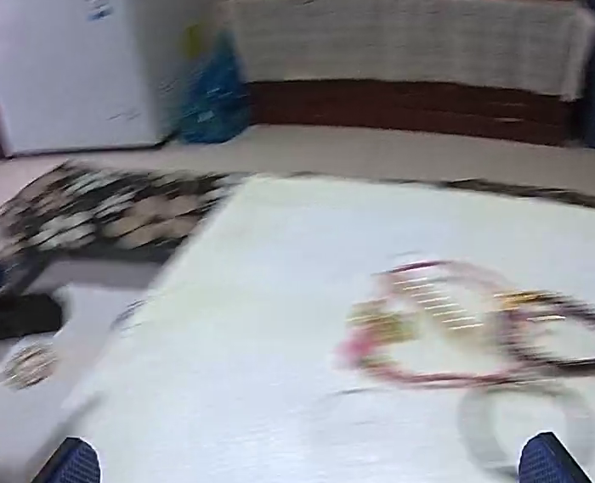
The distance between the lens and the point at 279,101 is 72.9 inches.
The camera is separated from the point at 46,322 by 7.1 inches.
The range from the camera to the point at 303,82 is 69.8 inches.
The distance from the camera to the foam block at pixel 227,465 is 6.9 inches.
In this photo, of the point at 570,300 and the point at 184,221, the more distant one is the point at 184,221.
